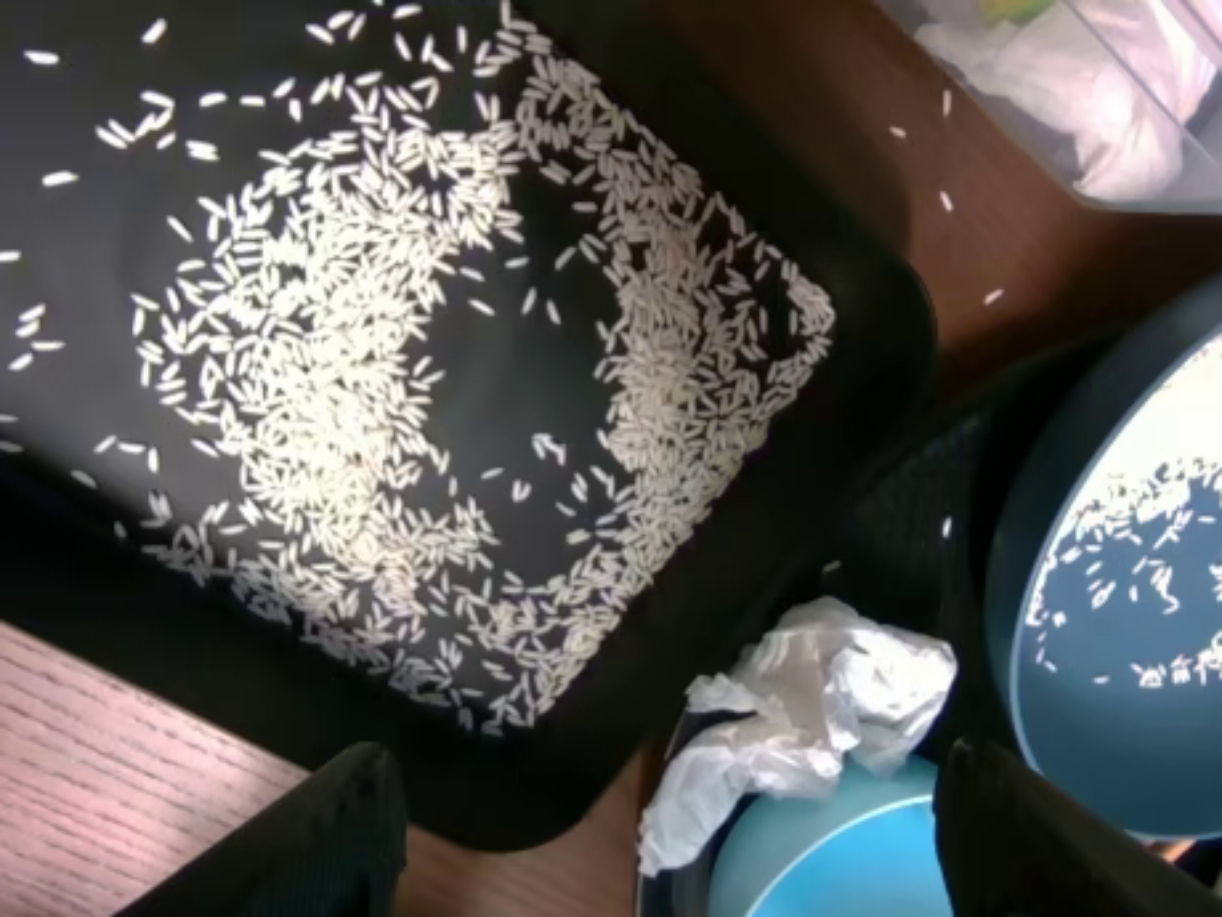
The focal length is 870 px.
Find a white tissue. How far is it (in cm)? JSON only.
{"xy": [840, 681], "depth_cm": 24.5}
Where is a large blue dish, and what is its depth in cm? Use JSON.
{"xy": [1194, 758], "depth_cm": 30.4}
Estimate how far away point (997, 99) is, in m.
0.233
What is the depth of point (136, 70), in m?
0.190
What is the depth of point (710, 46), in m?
0.224
